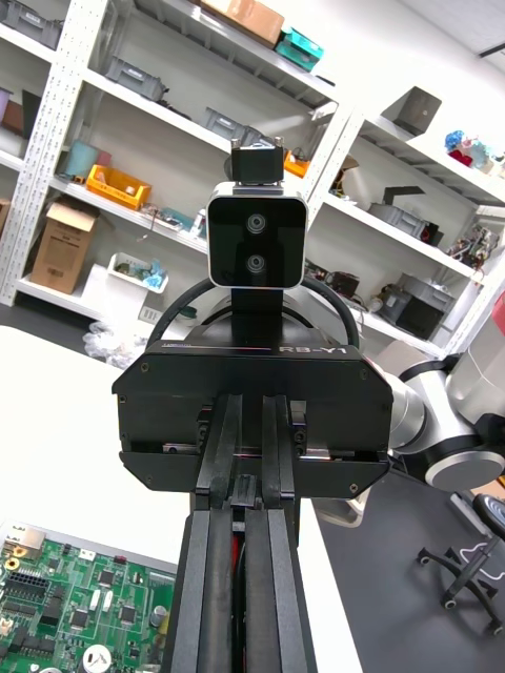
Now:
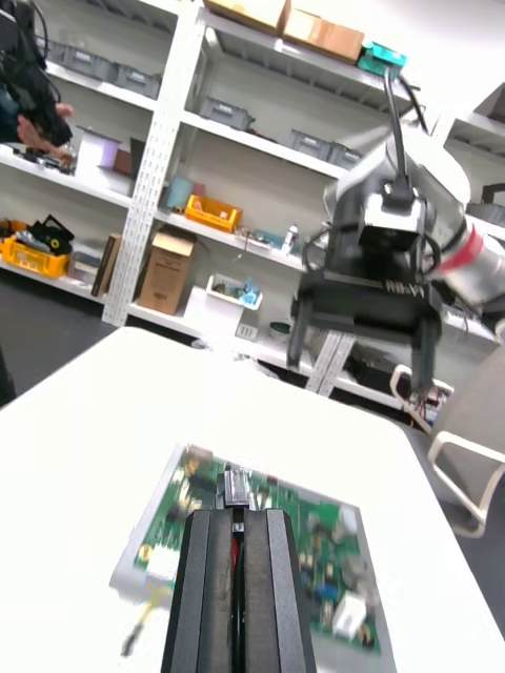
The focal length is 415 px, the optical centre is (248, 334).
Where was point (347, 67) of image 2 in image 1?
[266, 50]
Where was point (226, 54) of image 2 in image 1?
[140, 11]
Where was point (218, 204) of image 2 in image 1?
[125, 177]
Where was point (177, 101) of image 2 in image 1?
[79, 56]
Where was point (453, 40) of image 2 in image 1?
[369, 41]
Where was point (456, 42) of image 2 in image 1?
[371, 43]
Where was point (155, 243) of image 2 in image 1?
[50, 214]
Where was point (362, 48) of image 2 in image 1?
[281, 33]
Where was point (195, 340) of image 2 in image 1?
[93, 322]
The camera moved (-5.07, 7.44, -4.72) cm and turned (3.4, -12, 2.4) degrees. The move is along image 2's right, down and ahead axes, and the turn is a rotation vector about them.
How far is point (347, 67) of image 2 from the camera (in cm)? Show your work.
Same point in image 1: (266, 50)
Lens distortion: too large to triangulate
Depth ≈ 221.4 cm
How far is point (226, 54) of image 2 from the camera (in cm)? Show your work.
Same point in image 1: (140, 11)
Lens distortion: too large to triangulate
Depth ≈ 273.9 cm
